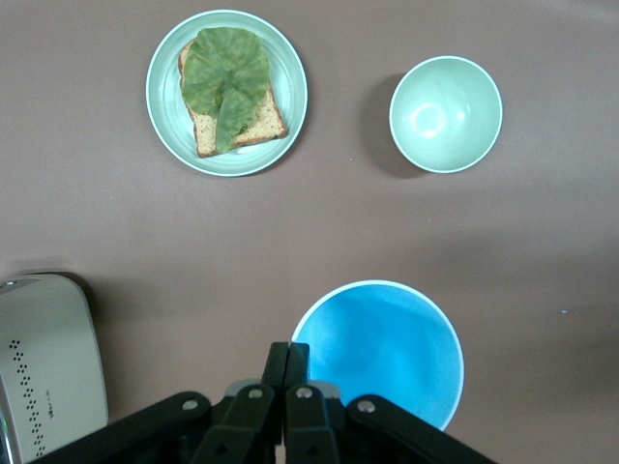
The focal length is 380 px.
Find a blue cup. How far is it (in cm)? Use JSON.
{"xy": [377, 335], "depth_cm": 21.5}
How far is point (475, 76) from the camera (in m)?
0.444
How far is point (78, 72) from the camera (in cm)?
47.4
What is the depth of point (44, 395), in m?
0.401
